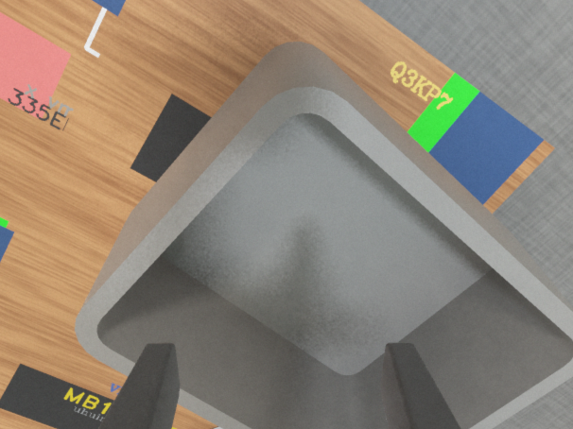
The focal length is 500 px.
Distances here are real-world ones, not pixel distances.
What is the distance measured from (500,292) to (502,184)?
4.9 centimetres

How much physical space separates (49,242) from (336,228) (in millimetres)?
131

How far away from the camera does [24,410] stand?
0.931ft

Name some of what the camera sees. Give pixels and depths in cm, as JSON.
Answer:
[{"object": "bin", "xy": [324, 270], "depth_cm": 24.0}]

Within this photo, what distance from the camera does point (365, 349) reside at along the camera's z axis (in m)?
0.265

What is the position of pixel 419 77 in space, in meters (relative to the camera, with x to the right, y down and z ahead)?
(0.053, -0.055, 0.200)

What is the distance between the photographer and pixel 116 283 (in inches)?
6.36

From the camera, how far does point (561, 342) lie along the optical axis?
0.625ft

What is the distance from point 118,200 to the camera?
8.77 inches

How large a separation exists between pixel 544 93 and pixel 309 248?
119mm

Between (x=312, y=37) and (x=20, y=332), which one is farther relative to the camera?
(x=20, y=332)

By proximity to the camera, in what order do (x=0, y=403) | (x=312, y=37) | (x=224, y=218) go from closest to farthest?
(x=312, y=37) < (x=224, y=218) < (x=0, y=403)

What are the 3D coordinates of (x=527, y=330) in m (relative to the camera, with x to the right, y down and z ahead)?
(0.099, 0.048, 0.207)

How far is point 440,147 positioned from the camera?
0.215 m

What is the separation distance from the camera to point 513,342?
0.683ft

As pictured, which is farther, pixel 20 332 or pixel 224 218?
pixel 20 332

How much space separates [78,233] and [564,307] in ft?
0.657

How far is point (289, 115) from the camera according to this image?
13.7 centimetres
